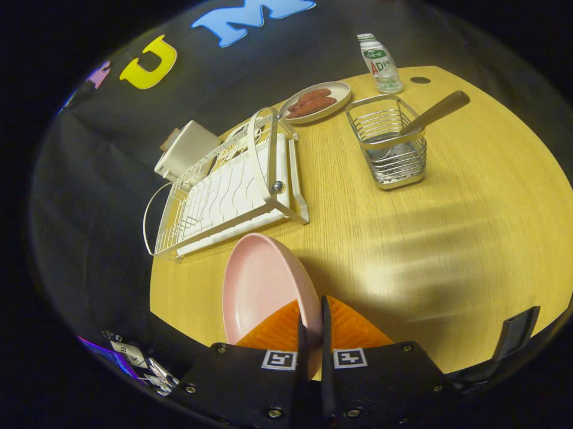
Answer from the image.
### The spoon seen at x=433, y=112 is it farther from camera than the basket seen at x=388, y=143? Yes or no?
No.

